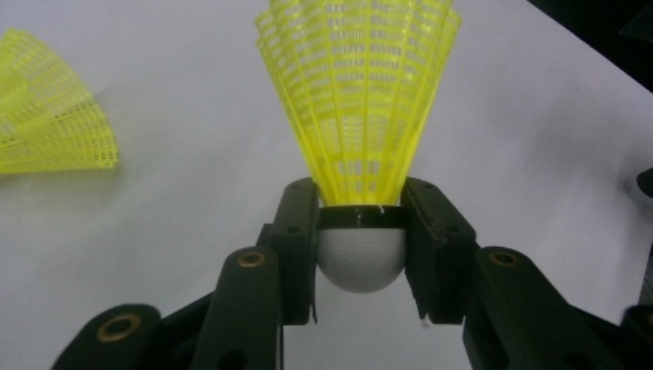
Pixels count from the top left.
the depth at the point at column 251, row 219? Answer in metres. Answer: The camera is 0.185 metres from the point at column 251, row 219.
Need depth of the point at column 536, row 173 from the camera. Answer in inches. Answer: About 10.4 inches.
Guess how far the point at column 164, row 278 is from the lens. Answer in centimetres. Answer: Depth: 16.1 centimetres.
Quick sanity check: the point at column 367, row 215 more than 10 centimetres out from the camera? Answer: no
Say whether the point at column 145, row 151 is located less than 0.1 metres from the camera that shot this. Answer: no
